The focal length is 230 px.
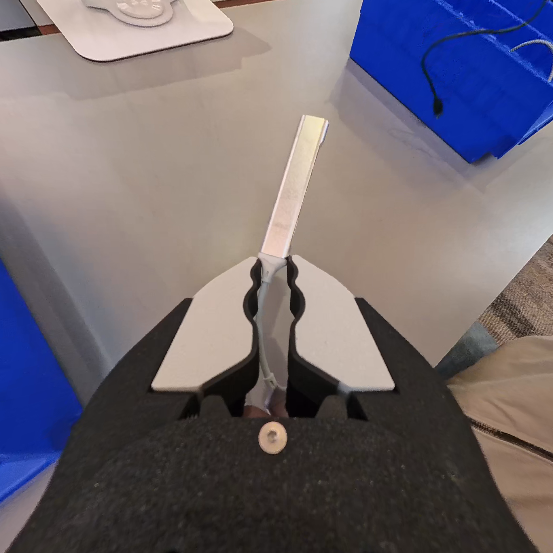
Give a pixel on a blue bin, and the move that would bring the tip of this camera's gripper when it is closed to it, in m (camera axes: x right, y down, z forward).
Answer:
[454,60], offset (0.217, -0.253, 0.138)

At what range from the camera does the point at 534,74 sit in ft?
0.778

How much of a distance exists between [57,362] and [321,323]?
8.12 inches

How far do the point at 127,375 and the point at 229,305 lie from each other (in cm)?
3.8

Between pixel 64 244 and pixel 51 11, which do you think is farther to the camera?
pixel 51 11

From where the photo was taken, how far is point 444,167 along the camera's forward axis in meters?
0.321

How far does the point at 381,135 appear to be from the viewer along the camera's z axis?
325mm

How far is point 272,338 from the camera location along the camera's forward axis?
0.668 feet

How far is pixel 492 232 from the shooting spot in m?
0.291

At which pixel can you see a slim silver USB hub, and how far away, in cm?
(294, 187), 12.9 cm

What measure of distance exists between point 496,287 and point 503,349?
7.5 centimetres

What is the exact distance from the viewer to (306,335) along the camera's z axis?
0.256 feet

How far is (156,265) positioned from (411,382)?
210mm

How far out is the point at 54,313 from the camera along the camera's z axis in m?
0.184

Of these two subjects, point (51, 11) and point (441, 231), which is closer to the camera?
point (441, 231)

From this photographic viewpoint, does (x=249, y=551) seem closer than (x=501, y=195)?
Yes

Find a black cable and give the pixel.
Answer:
(438, 106)

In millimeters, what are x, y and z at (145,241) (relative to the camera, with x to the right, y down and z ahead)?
(-122, -33, 217)

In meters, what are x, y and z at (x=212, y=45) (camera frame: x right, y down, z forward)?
(-0.093, -0.336, 0.338)

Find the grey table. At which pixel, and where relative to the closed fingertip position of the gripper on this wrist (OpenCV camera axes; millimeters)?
(149,143), offset (-139, -138, 115)

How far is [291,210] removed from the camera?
0.128 meters
